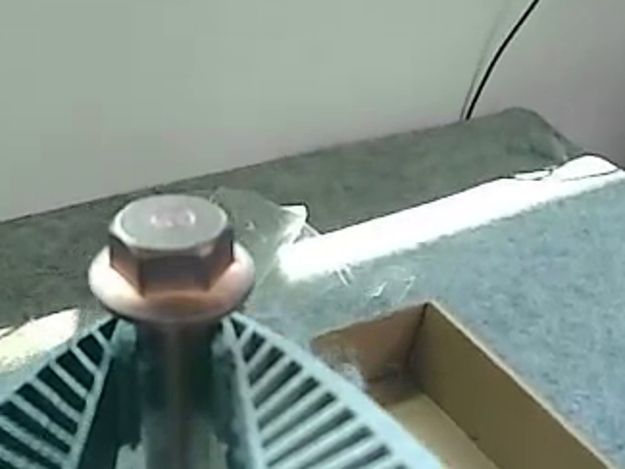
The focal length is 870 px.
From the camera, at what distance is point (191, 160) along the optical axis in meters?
0.619

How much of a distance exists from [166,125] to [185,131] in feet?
0.058

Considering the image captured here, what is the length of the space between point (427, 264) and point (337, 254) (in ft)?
0.196

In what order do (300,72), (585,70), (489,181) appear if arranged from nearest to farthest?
1. (300,72)
2. (489,181)
3. (585,70)

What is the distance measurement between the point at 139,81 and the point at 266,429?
1.570 ft

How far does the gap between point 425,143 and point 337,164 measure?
0.316ft

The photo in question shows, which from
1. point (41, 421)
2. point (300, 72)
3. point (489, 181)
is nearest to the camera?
point (41, 421)

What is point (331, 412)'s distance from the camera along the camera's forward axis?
10.6cm

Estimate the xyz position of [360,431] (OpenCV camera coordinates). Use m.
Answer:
(0.005, 0.022, 0.102)

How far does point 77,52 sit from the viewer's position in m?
0.515

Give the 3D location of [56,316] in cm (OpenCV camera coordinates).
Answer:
(-14.5, 4.7, 48.1)

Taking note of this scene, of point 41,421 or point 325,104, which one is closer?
point 41,421

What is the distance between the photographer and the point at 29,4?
1.570ft

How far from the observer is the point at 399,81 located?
0.713 metres

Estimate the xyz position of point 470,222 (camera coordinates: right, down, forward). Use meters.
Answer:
(0.112, -0.010, 0.646)

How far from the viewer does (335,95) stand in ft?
2.215

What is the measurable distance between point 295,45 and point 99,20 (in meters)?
0.161

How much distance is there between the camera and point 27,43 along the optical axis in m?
0.491

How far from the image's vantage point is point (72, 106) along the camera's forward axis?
53.3 centimetres

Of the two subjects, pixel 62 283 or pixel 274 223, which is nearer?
pixel 62 283

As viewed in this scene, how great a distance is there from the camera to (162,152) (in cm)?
59.9

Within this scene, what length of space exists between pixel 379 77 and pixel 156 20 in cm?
21.9

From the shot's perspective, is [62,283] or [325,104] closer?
[62,283]
